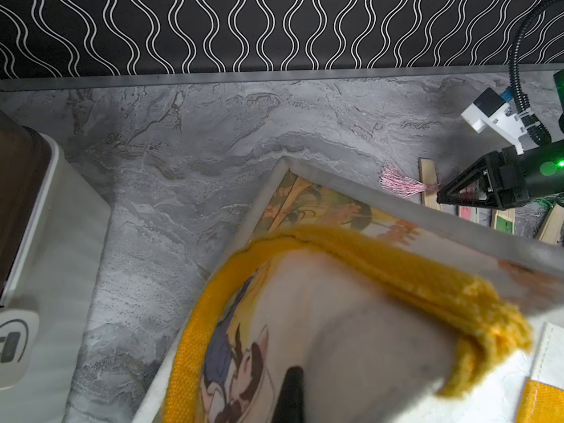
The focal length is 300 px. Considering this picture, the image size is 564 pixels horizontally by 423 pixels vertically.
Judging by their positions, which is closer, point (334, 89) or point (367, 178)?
point (367, 178)

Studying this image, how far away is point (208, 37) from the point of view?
0.462 m

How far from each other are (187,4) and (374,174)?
0.341 meters

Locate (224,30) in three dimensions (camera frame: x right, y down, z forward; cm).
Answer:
(-8.3, -25.3, 45.6)

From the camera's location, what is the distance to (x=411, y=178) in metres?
0.445

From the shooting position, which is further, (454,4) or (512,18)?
(512,18)

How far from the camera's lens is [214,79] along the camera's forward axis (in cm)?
48.6

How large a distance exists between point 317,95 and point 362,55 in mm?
121

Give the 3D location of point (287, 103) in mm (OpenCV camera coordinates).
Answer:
(11, -163, 480)

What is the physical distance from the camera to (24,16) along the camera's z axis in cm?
41.2

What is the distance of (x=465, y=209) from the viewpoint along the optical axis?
1.396 feet

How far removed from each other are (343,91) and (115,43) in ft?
1.139

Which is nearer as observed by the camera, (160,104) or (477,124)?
(477,124)

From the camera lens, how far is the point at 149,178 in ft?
1.387

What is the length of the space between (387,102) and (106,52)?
43.9 centimetres

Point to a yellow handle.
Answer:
(353, 256)

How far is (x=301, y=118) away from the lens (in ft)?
1.545

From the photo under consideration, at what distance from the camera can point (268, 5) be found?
0.428 m
